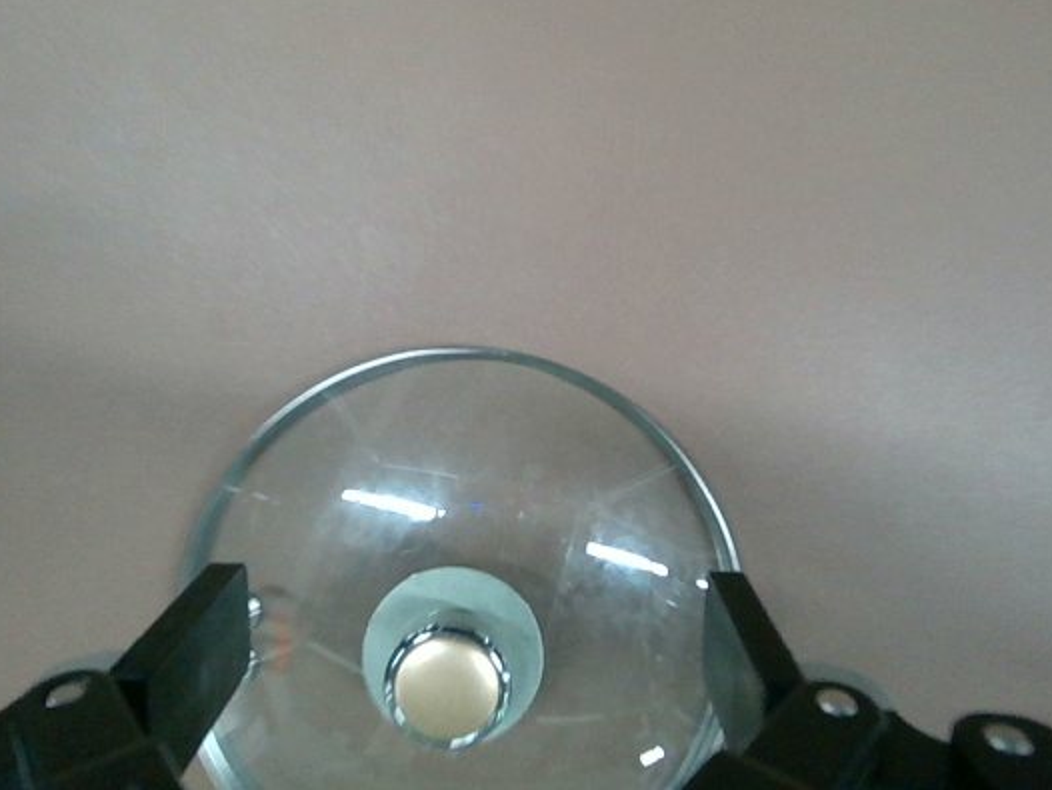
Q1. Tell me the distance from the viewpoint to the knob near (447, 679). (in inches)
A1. 10.8 inches from the camera.

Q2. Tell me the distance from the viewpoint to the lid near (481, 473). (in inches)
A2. 13.2 inches from the camera.

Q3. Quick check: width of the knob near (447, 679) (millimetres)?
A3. Looks like 42 millimetres.

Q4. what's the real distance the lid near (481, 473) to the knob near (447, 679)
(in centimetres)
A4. About 8.7 centimetres apart.

